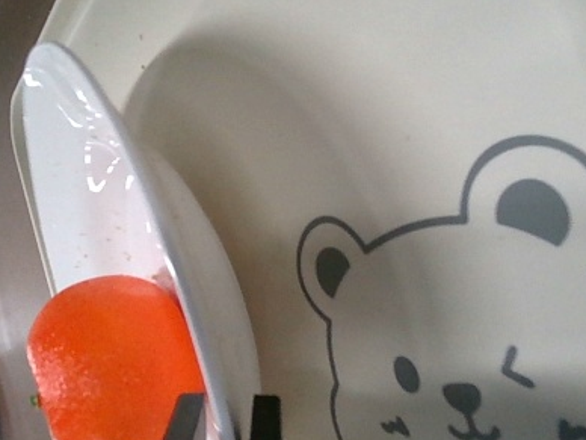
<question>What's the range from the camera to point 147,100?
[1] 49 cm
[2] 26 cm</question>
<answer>2</answer>
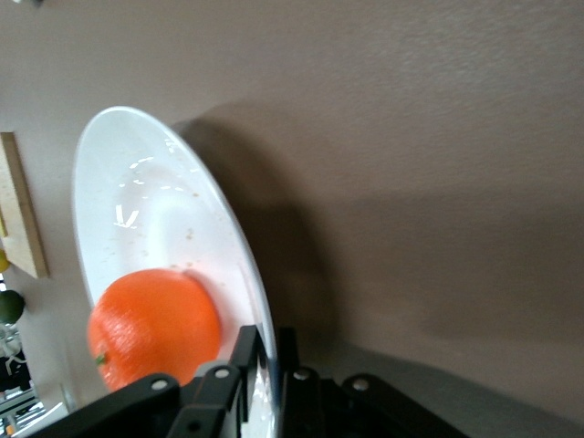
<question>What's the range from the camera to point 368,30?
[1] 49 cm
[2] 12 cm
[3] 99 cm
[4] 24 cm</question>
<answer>2</answer>
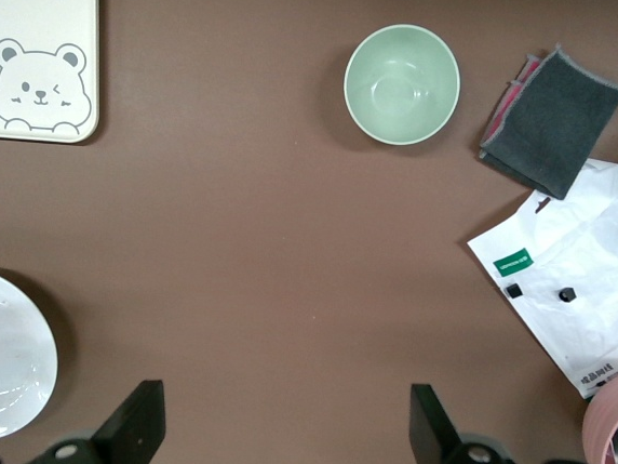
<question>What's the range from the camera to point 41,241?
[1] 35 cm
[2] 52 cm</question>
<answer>2</answer>
